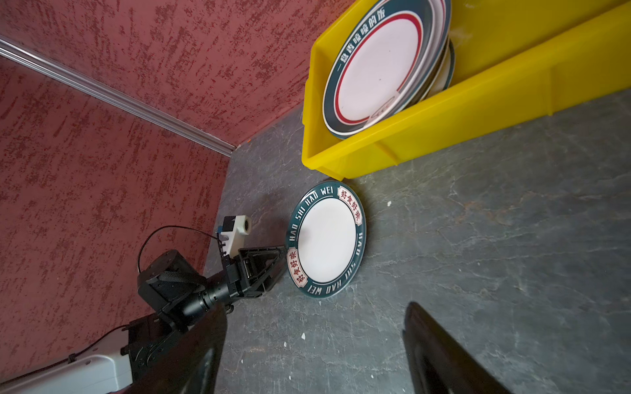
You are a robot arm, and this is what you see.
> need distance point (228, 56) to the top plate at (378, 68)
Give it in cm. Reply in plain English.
The distance of point (228, 56) from the top plate at (378, 68) is about 35.9 centimeters.
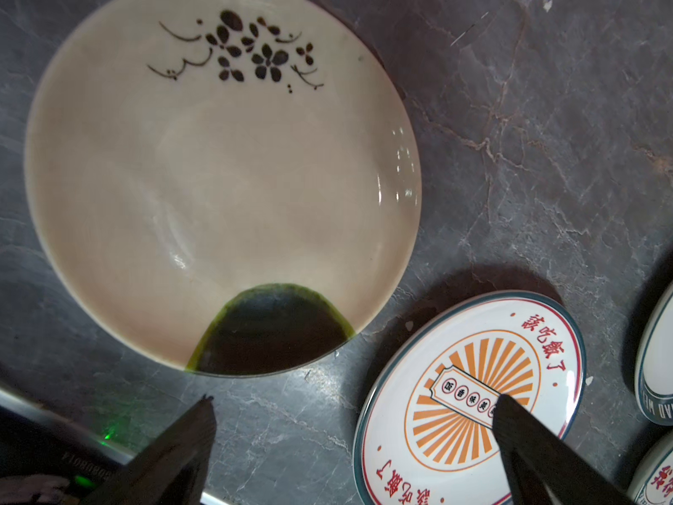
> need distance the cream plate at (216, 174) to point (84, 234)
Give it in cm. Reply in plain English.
The distance of the cream plate at (216, 174) from point (84, 234) is about 5.3 centimeters.
